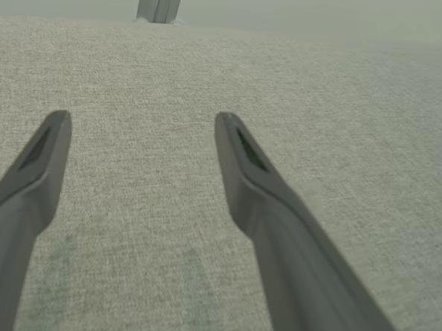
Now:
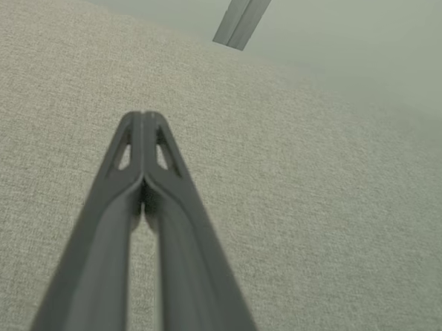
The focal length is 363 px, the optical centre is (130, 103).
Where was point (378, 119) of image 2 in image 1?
[386, 84]
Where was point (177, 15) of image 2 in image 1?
out of view
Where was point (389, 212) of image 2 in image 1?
out of view
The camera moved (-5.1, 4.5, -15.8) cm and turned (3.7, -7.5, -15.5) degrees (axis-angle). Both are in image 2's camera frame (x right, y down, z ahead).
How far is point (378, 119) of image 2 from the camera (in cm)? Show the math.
In image 1: (386, 84)
Lens distortion: small
Without the rotation = (386, 84) rotated by (-3.7, 7.5, 15.5) degrees = (458, 190)
Disparity in x = 458 − 378 = 80 px
Pixels from centre = 458 − 130 = 328 px
Depth = (focal length × move right − pixels from centre × move ahead) / disparity = (363 × (-5.1) − 328 × (-15.8)) / 80 = (-1851.3 − (-5182.4)) / 80 = 3331.1 / 80 = 41.6 cm
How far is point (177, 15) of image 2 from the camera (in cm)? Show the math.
In image 1: out of view, so can't triangulate
Estimated depth ≈ 77.3 cm
